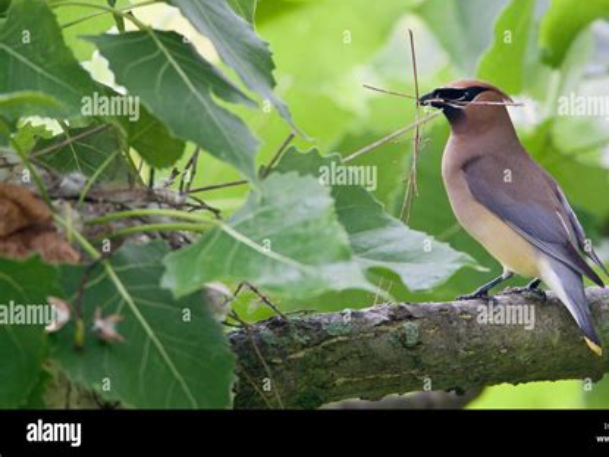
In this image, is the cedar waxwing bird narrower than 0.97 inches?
no
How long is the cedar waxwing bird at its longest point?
about 7 inches
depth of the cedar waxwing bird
about 41 inches
